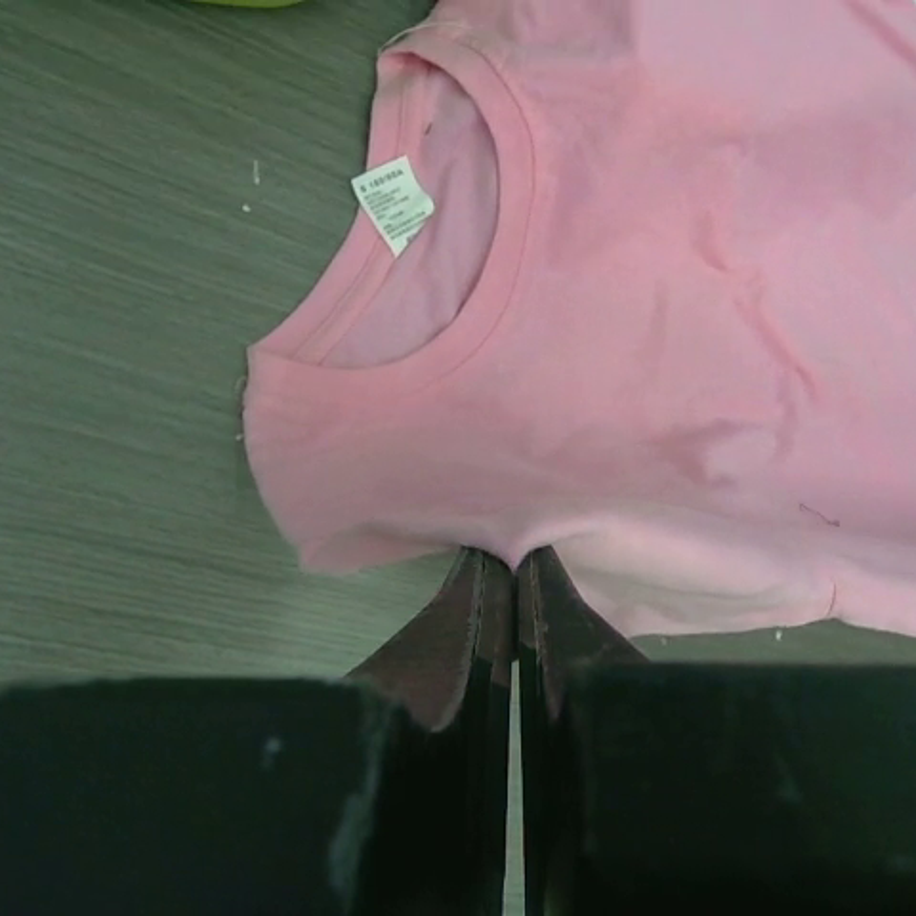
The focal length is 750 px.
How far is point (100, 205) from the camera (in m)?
0.303
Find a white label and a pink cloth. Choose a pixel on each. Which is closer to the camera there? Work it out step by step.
White label: pixel (388, 191), depth ≈ 35.4 cm
Pink cloth: pixel (745, 323), depth ≈ 43.9 cm
Depths: 35.4 < 43.9
Closer: white label
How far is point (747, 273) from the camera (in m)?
0.439
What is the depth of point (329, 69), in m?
0.348
